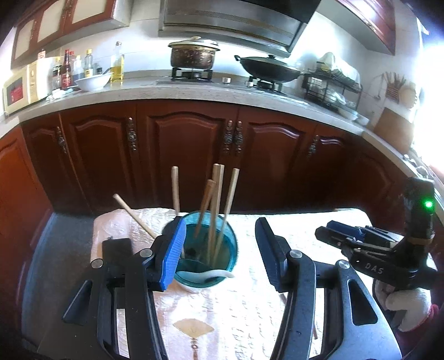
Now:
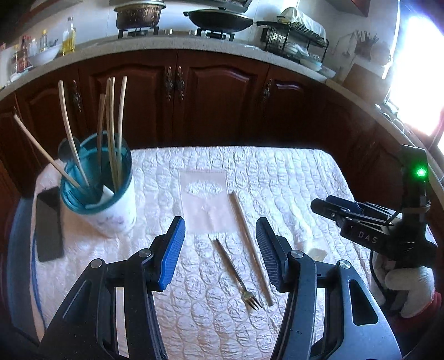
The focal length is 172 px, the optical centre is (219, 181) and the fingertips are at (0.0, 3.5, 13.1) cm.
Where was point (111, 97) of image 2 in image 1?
[219, 182]
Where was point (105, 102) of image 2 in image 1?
[213, 188]
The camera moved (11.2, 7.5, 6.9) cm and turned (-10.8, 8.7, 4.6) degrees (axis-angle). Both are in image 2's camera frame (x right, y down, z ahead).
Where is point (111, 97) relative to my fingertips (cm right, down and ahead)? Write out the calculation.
Same point in image 1: (219, 182)
Lens distortion: too large to triangulate
Depth: about 18.4 cm
Right of the camera: about -15.2 cm
Down from the camera: about -11.9 cm
From the fingertips = (right, down, depth) - fingertips = (-15.2, -11.9, 18.4) - (0.0, 3.5, 13.1) = (-15.2, -15.4, 5.3) cm
Would closing now pinch that exact spot? no
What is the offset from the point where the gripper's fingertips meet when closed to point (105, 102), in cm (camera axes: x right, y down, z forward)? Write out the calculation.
Same point in image 1: (213, 188)
Lens distortion: too large to triangulate
Depth: about 18.6 cm
Right of the camera: about -16.4 cm
Down from the camera: about -11.3 cm
From the fingertips = (right, down, depth) - fingertips = (-16.4, -11.3, 18.6) - (0.0, 3.5, 13.1) = (-16.4, -14.8, 5.5) cm
Would closing now pinch that exact spot? no
